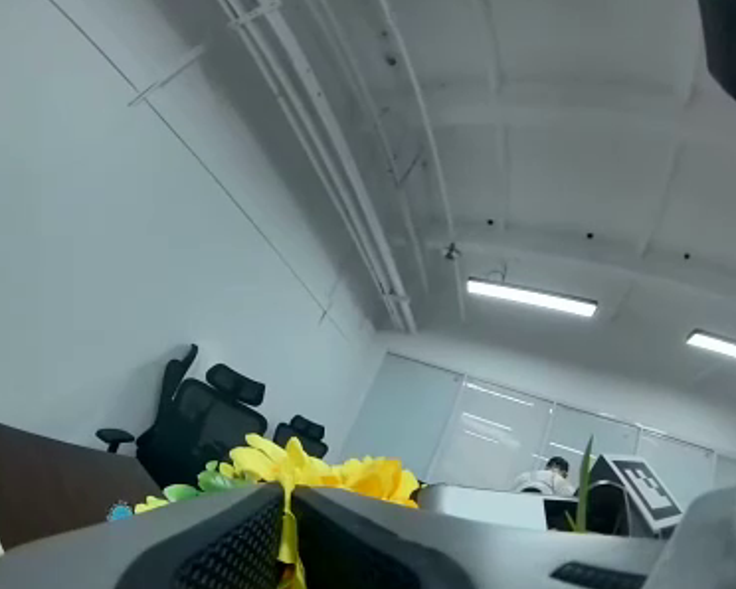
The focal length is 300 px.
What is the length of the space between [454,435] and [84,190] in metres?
3.872

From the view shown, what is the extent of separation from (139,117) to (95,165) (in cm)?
36.7

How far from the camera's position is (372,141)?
9.571 ft

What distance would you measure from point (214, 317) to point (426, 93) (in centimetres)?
247.4

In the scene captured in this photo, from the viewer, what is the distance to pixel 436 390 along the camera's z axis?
3562mm

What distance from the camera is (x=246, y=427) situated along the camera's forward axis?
4.247 feet

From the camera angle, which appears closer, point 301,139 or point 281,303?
point 301,139

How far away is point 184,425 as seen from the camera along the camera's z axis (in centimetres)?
119.5

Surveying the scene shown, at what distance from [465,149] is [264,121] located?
1.795 m

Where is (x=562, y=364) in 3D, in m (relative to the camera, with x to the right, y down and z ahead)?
(2.330, 0.762, 3.333)

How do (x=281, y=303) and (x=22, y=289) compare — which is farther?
(x=281, y=303)

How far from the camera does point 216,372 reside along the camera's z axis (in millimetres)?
1399

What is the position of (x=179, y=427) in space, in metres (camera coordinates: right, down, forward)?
(-0.911, 0.661, 1.178)

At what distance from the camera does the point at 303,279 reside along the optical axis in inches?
103.82

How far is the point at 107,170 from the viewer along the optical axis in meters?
1.101

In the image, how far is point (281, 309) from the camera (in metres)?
2.437

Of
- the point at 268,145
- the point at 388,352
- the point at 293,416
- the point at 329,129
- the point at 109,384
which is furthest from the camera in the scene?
the point at 388,352

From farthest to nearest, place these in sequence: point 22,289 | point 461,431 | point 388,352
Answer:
1. point 388,352
2. point 461,431
3. point 22,289

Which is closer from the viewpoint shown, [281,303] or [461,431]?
[281,303]

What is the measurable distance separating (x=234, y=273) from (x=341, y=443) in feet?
8.723

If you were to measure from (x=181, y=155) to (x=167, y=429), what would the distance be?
61.39 inches

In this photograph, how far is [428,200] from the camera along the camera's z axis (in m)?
3.364

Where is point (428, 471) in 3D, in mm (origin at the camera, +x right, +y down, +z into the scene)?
(751, 1944, 3056)
